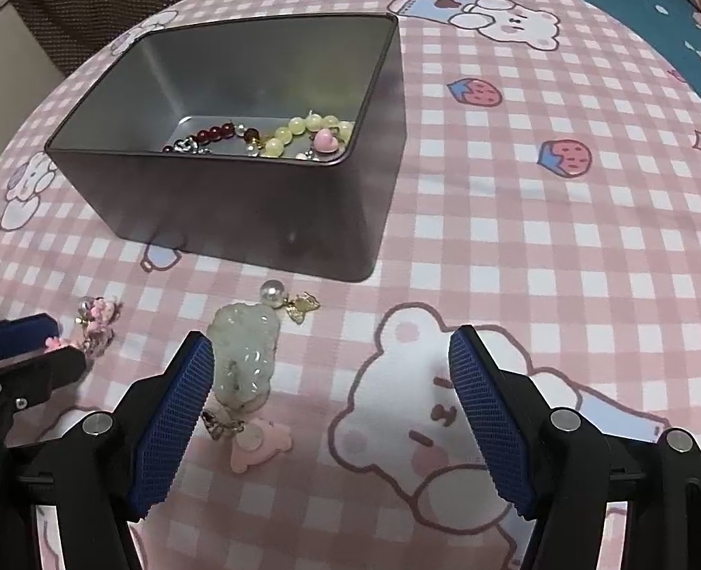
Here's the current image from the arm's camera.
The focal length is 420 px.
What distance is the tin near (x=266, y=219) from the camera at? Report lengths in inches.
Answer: 5.8 inches
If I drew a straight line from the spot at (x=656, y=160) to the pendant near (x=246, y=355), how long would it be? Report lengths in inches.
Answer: 9.0 inches
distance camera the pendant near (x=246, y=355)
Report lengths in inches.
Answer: 6.2 inches
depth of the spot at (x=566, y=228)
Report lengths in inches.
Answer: 6.7 inches
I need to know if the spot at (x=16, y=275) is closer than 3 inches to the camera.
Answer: No
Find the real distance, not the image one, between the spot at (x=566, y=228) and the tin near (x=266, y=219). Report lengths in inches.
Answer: 5.1 inches
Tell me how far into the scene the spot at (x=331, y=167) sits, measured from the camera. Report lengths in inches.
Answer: 4.5 inches
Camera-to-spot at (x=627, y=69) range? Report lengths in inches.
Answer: 8.6 inches
